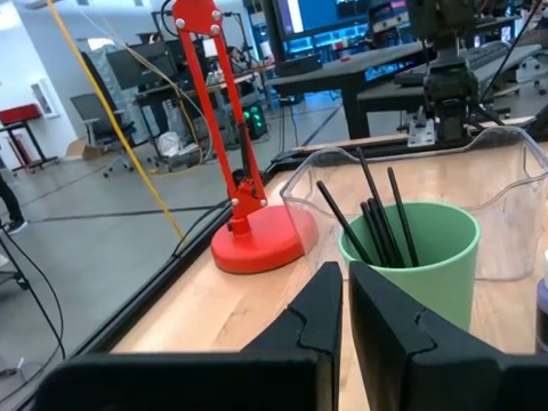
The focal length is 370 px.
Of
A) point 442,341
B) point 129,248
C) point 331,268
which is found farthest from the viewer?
point 129,248

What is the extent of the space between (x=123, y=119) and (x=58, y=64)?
149.7 cm

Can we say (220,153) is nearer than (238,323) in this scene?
No

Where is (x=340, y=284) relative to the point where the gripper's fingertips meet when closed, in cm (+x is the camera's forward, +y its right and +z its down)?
(-2.0, -0.4, -0.1)

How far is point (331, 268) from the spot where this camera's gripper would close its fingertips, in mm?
11

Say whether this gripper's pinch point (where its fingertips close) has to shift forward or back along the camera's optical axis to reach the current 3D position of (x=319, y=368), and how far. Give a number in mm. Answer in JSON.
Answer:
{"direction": "back", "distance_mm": 70}

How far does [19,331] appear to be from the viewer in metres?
2.208

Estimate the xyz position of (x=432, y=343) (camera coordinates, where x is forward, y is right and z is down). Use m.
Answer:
(0.058, 0.026, 0.023)

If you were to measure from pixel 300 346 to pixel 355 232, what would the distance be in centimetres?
20.9

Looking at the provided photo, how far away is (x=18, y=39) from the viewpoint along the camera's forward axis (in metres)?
5.330

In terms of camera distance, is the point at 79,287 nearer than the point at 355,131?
No

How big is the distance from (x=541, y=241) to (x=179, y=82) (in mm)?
4507

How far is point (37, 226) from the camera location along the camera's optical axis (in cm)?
388.9

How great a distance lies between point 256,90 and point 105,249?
3.434 metres

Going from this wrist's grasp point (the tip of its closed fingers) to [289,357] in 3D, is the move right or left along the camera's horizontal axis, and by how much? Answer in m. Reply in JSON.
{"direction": "left", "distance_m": 0.018}

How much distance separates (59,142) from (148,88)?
2.231 m

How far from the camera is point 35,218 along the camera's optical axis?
4.147 meters

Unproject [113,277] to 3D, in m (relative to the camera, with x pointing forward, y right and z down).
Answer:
(2.482, -1.030, 0.470)

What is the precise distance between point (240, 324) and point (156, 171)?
4.633 metres

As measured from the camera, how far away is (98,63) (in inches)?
172.28

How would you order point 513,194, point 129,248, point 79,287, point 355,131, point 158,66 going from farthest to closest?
1. point 158,66
2. point 129,248
3. point 79,287
4. point 355,131
5. point 513,194

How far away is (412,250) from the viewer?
25.9cm

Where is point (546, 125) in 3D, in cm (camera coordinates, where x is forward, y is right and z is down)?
(59.2, 46.8, -13.9)

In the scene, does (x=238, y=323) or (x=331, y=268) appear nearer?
(x=331, y=268)

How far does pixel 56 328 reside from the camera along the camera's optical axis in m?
2.123

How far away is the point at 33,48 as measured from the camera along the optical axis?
211.86 inches

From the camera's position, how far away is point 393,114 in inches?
45.96
